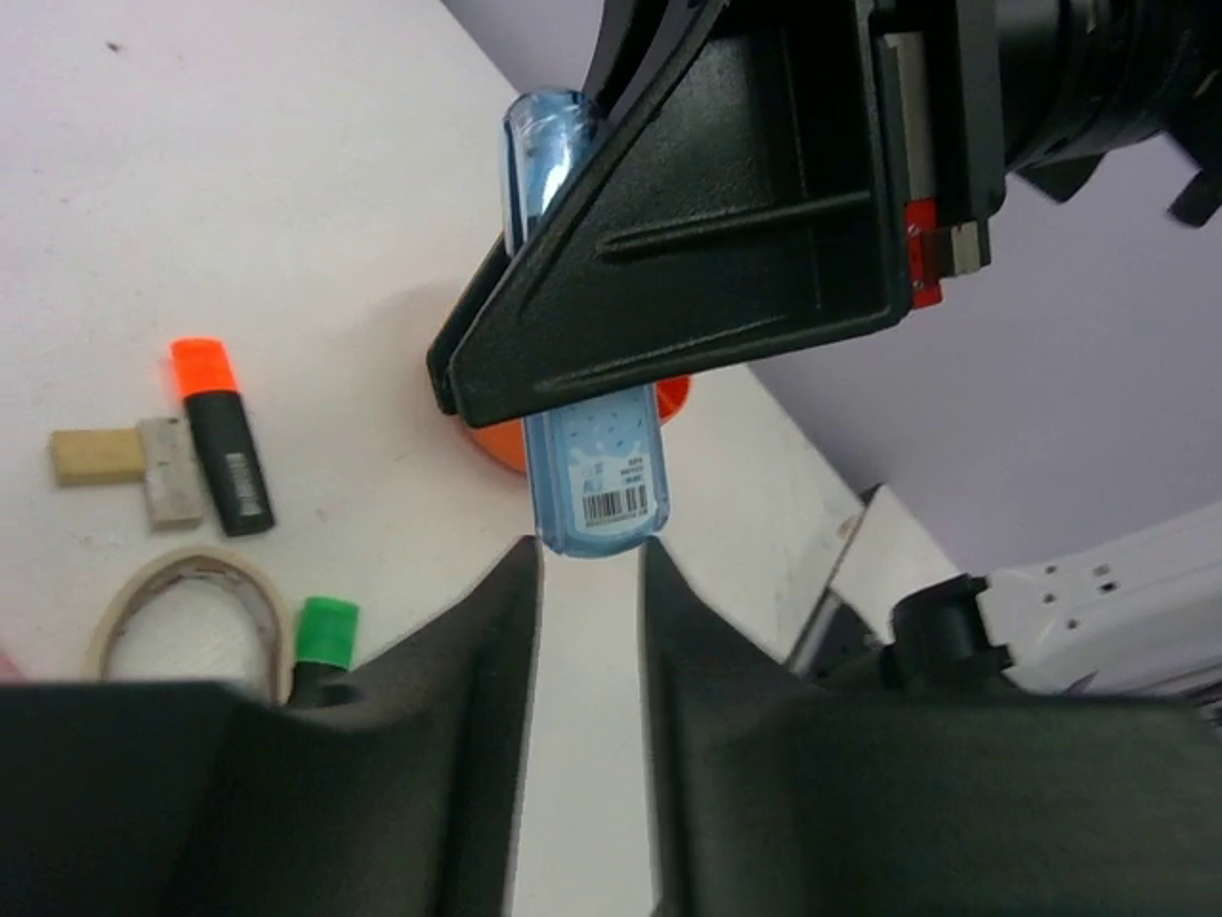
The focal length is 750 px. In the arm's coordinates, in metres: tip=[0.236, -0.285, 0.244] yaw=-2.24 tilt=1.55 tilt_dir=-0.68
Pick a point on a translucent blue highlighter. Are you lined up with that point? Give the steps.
Translucent blue highlighter: pixel (596, 469)
Going straight down, the gripper lands at: (582, 587)
Gap right in the image ≈ -0.011 m
Gap up in the image ≈ 0.012 m
Image right, in the arm's axes = (cos(yaw), sin(yaw)) = (cos(-2.24), sin(-2.24)) = (-0.620, -0.784)
Image up, in the arm's axes = (-sin(yaw), cos(yaw)) = (0.784, -0.620)
Move = gap right × image right + gap up × image up = -0.011 × (-0.620, -0.784) + 0.012 × (0.784, -0.620) = (0.016, 0.001) m
Goal = tip + move = (0.236, -0.285) + (0.016, 0.001) = (0.252, -0.284) m
Length of the move = √(0.016² + 0.001²) = 0.016 m
Lined up (within 0.02 m)? 0.016 < 0.02, so yes
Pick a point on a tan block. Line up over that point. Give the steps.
Tan block: pixel (94, 457)
Going straight down, the gripper lands at: (582, 587)
Gap right in the image ≈ -0.113 m
Gap up in the image ≈ 0.132 m
Image right, in the arm's axes = (cos(yaw), sin(yaw)) = (cos(-2.24), sin(-2.24)) = (-0.620, -0.784)
Image up, in the arm's axes = (-sin(yaw), cos(yaw)) = (0.784, -0.620)
Move = gap right × image right + gap up × image up = -0.113 × (-0.620, -0.784) + 0.132 × (0.784, -0.620) = (0.174, 0.007) m
Goal = tip + move = (0.236, -0.285) + (0.174, 0.007) = (0.410, -0.278) m
Length of the move = √(0.174² + 0.007²) = 0.174 m
Lined up before moving (within 0.02 m)? 0.174 ≥ 0.02, so no
